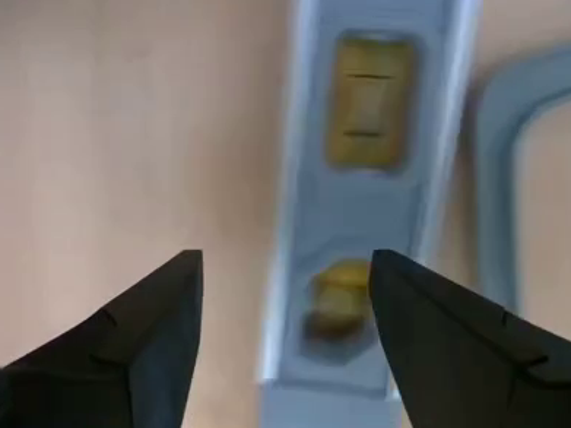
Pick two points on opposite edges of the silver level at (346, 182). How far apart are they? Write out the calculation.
True size ≈ 4.1 cm
Endpoints: (284, 177), (445, 191)
Apparent size = sqrt((445 - 284)^2 + (191 - 177)^2) = 162 px
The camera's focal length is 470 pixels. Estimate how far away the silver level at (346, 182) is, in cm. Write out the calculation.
Distance = focal length * true size / apparent size = 470 * 4.1 / 162 = 11.9 cm
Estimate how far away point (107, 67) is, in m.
0.130
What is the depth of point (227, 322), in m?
0.144
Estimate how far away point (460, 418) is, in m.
0.073
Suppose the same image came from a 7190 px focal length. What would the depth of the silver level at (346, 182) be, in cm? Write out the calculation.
Distance = focal length * true size / apparent size = 7190 * 4.1 / 162 = 182.0 cm
